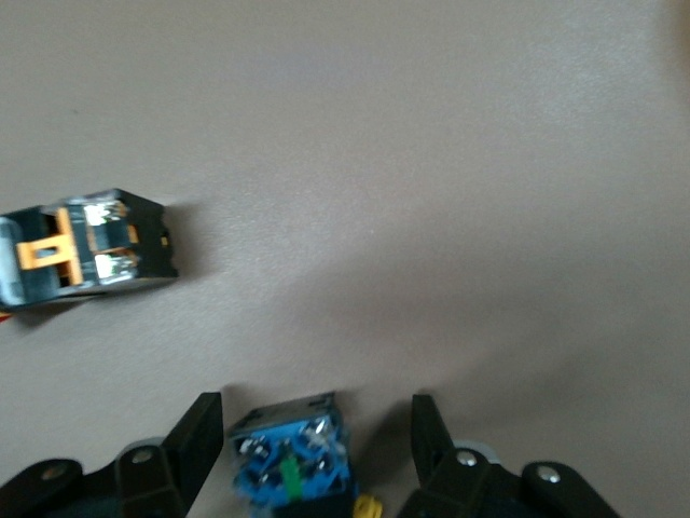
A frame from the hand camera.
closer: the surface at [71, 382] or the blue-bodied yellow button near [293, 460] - The blue-bodied yellow button near [293, 460].
